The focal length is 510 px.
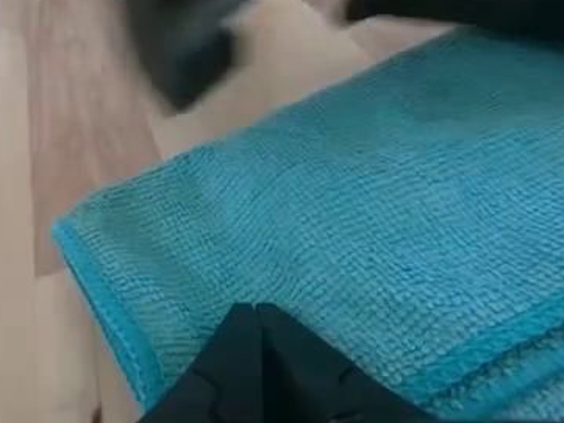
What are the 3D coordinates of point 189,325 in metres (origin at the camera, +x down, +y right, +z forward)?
(0.024, -0.020, 0.106)

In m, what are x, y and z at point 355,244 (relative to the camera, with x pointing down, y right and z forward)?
(0.007, 0.016, 0.116)

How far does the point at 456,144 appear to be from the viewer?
0.137 m

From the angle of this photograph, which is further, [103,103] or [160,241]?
[103,103]

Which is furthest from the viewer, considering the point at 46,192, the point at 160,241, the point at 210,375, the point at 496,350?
the point at 46,192

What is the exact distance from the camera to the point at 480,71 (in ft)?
0.506

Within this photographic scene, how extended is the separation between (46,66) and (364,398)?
0.204 m

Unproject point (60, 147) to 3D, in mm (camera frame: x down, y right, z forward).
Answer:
(-22, -77, 168)

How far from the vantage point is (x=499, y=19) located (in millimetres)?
148

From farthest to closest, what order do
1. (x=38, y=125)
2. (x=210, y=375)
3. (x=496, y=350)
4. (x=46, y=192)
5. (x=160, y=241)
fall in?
(x=38, y=125)
(x=46, y=192)
(x=160, y=241)
(x=496, y=350)
(x=210, y=375)

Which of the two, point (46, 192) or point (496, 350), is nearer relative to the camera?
point (496, 350)

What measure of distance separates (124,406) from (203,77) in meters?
0.085

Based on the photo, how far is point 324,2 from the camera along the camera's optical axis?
22.0 cm

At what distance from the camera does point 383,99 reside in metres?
0.153

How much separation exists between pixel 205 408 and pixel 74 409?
0.057m

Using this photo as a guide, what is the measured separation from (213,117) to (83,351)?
0.091m

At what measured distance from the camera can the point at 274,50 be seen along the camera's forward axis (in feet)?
0.651

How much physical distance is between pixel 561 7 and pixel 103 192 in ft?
0.418

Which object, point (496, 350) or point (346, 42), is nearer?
point (496, 350)

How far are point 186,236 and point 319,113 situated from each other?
5.6 centimetres

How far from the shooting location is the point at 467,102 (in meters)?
0.147

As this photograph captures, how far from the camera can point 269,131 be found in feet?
0.489

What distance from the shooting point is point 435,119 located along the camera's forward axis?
0.145 meters
